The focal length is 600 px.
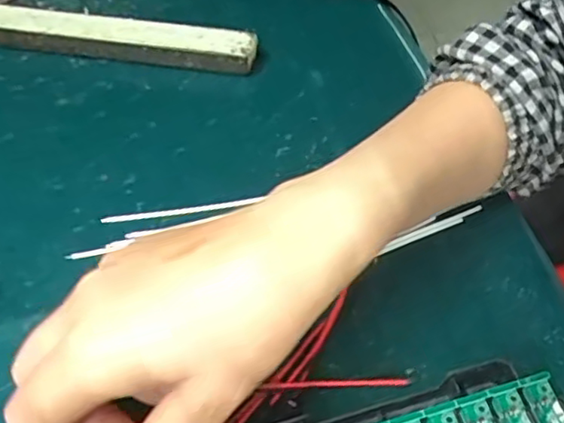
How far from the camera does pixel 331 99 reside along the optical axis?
1.342 feet

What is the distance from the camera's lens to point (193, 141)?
38.6 centimetres

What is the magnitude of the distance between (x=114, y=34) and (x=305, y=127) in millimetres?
155

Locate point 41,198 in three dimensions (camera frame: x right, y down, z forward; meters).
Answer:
(-0.131, -0.008, 0.355)

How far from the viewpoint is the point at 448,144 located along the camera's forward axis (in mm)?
262

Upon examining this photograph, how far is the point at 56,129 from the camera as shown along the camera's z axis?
0.396 meters

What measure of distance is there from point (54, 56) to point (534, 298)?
35.7 centimetres

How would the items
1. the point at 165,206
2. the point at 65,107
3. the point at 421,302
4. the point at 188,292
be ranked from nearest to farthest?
the point at 188,292
the point at 421,302
the point at 165,206
the point at 65,107

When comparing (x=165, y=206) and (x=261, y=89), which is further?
(x=261, y=89)

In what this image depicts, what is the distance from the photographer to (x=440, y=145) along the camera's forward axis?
0.853 feet

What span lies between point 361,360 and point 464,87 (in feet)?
0.475

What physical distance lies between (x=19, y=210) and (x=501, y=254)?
261mm

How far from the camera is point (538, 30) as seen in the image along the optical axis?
0.301m

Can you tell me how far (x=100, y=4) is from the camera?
0.494 meters

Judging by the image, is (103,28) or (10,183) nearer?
(10,183)

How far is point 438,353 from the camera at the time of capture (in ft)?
0.910

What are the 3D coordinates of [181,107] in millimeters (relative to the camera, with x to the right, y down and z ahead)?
(-65, -69, 408)

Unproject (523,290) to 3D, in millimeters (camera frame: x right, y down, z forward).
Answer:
(123, 41, 292)

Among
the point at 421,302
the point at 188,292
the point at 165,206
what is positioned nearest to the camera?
the point at 188,292

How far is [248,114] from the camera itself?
0.400 metres

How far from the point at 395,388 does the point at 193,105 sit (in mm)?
235

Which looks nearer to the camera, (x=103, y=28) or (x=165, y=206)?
(x=165, y=206)

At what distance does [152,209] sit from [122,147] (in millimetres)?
60
